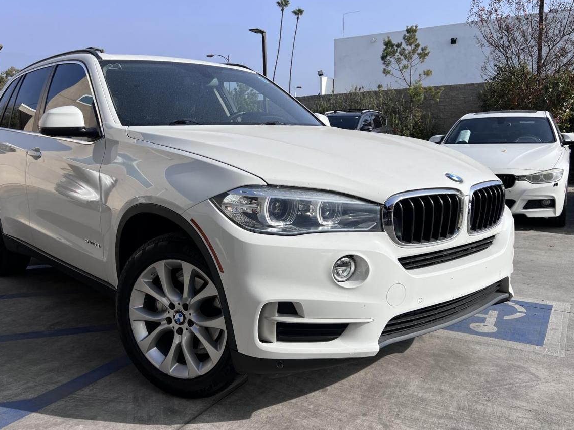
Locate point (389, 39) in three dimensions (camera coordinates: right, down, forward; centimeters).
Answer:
(425, -734, 2433)

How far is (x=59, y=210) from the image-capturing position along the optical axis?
11.9 feet

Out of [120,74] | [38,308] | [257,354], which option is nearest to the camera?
[257,354]

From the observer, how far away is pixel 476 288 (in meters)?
2.91

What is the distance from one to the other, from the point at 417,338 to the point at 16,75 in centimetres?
390

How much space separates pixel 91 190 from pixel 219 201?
1.13m

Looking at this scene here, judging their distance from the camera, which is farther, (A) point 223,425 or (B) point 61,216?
(B) point 61,216

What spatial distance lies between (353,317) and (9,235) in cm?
330

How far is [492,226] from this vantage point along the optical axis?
126 inches

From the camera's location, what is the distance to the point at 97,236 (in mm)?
3225

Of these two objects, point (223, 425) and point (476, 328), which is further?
point (476, 328)

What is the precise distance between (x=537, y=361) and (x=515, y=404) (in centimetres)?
62

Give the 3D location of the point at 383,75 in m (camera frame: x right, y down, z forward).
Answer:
(6.19, -9.04, 37.66)

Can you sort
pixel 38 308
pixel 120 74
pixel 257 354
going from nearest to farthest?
1. pixel 257 354
2. pixel 120 74
3. pixel 38 308

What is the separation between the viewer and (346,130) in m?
4.03

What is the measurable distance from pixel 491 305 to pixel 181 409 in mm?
1659

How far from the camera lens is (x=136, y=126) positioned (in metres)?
3.19

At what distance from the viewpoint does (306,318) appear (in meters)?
2.40

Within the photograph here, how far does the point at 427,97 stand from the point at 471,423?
1926 centimetres

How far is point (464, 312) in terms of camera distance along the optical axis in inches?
113

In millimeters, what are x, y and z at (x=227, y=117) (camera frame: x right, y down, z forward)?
(-382, -624, 3693)

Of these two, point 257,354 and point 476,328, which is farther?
point 476,328

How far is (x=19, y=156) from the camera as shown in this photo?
165 inches
